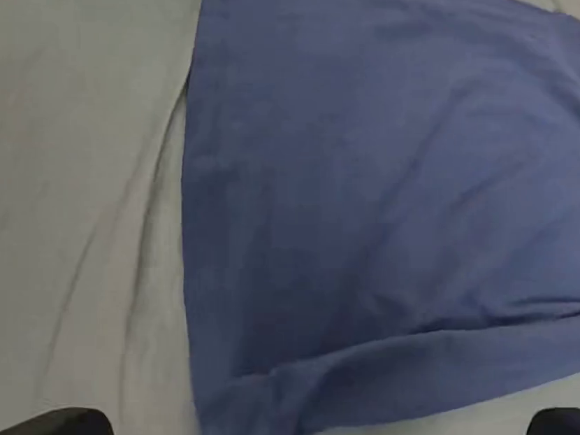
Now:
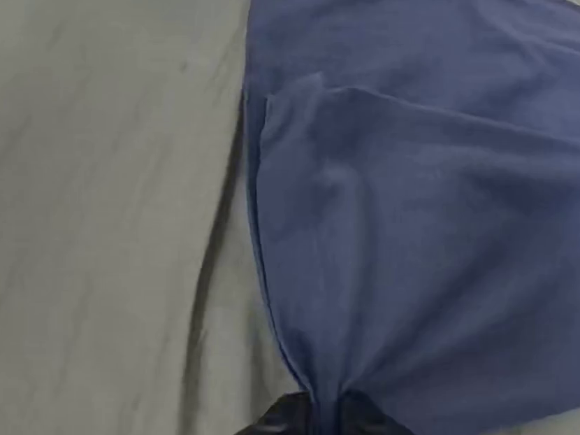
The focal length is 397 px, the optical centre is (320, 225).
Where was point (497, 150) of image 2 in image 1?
[389, 68]
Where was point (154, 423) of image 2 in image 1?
[154, 205]
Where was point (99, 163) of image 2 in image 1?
[120, 65]
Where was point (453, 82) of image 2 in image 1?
[358, 29]
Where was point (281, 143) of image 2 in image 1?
[241, 55]
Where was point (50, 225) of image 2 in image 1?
[86, 98]
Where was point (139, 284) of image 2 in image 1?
[148, 127]
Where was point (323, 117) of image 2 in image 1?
[267, 43]
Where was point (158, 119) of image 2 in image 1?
[159, 42]
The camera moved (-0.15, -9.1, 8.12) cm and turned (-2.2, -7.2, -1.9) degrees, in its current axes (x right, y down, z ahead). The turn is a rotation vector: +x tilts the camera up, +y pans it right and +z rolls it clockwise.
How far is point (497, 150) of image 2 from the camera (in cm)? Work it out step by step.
Match in image 1: (389, 68)
Lens distortion: too large to triangulate
Depth by eye ≈ 20.0 cm
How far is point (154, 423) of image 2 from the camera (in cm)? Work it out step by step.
Match in image 1: (154, 205)
Lens distortion: too large to triangulate
Depth by eye ≈ 12.3 cm
